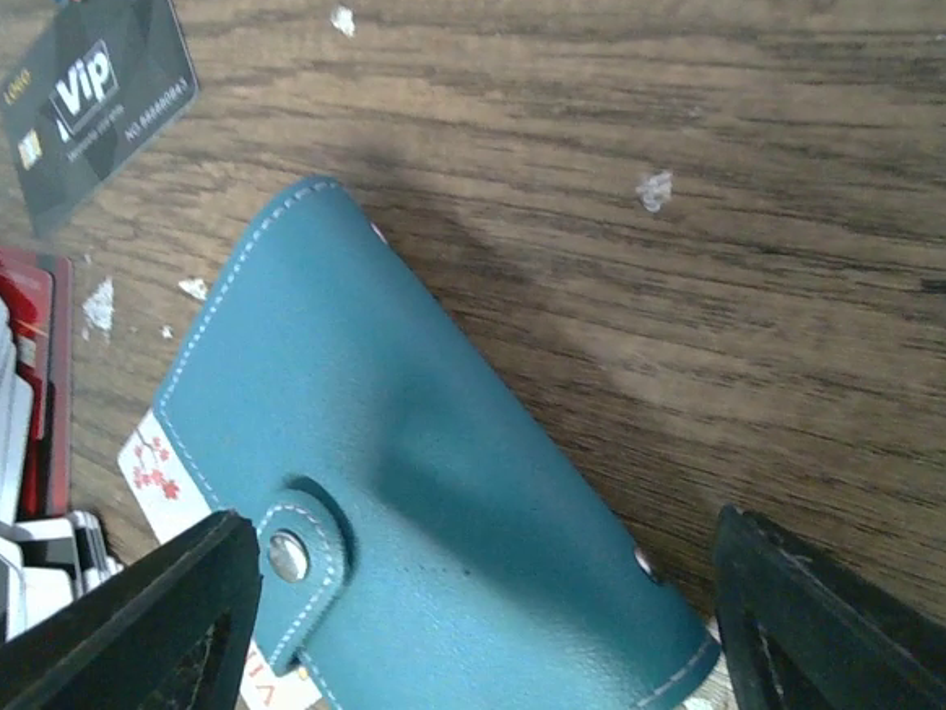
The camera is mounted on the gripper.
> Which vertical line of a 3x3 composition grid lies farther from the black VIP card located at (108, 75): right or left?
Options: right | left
right
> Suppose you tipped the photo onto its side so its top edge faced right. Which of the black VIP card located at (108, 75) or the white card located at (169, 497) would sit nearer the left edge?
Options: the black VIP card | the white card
the white card
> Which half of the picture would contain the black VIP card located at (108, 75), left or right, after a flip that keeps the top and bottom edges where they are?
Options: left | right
right
